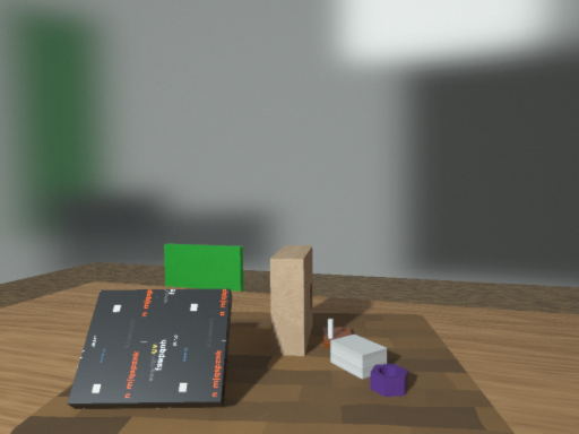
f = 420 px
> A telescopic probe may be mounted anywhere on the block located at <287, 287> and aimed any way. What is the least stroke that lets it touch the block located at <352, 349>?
about 4.1 cm
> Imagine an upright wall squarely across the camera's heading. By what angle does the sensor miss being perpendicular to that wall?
about 86°
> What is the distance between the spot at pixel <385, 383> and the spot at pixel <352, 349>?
about 6.9 cm
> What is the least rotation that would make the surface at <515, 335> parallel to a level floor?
about 0°
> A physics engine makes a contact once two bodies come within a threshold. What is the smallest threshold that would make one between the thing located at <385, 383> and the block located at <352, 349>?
about 1.2 cm
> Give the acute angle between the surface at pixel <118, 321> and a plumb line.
about 41°
